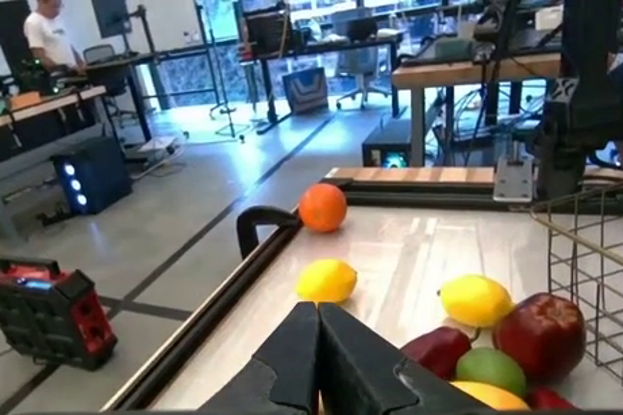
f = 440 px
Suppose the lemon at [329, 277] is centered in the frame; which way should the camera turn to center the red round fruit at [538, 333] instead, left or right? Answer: right
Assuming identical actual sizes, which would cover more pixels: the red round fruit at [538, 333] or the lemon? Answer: the red round fruit
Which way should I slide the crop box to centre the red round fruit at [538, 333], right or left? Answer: right
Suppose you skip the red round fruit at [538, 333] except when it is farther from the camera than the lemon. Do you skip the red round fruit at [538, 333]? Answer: yes
